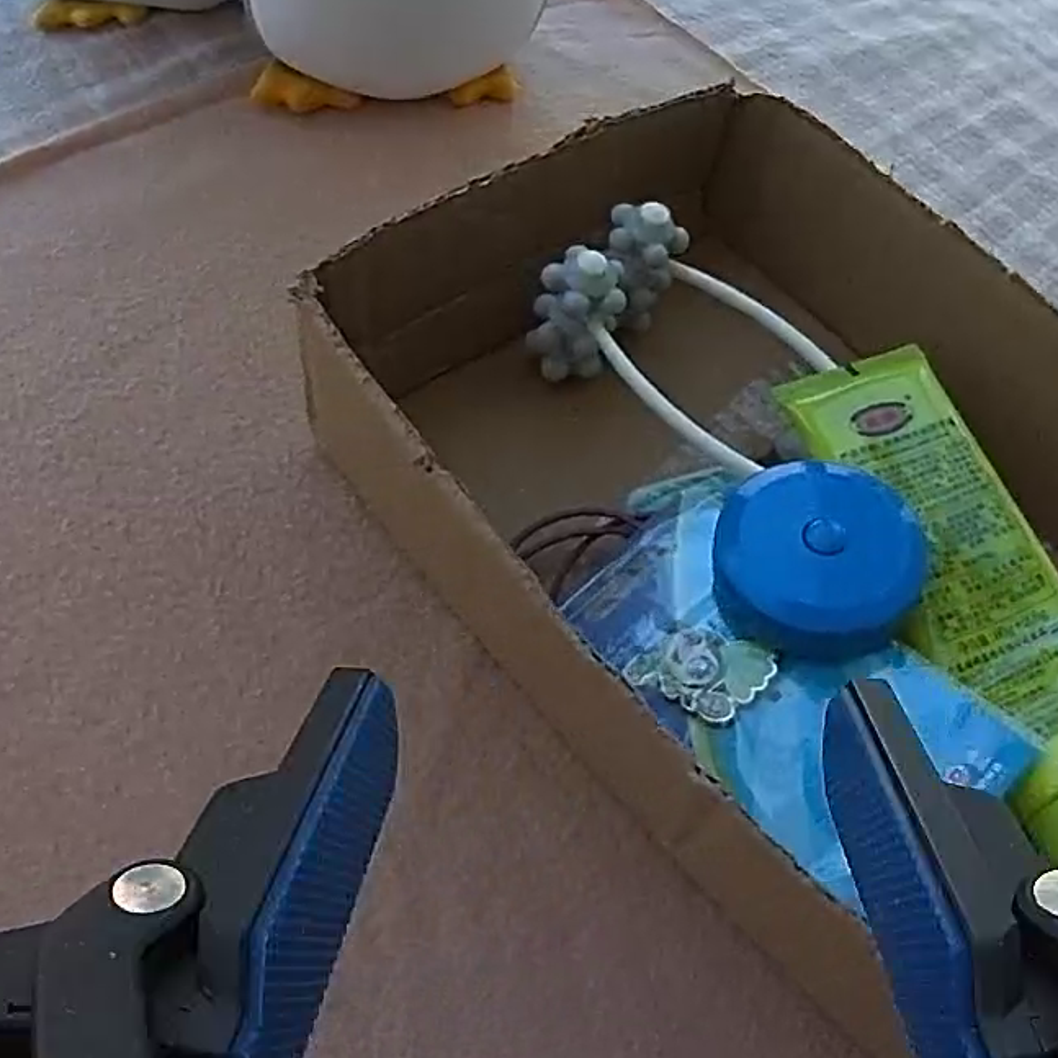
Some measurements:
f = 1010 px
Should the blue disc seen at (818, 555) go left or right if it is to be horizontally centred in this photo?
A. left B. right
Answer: A. left
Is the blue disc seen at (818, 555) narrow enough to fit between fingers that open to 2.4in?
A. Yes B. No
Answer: A. Yes
